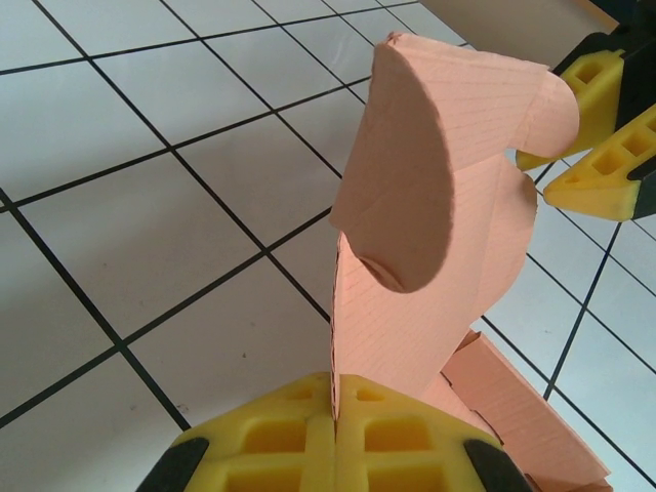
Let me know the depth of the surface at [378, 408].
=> 2.9in.
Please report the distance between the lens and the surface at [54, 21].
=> 12.0in.
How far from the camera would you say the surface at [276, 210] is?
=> 11.2in.
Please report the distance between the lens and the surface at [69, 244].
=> 8.6in.
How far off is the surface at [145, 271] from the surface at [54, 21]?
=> 8.9in.
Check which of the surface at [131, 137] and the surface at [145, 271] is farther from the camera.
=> The surface at [131, 137].
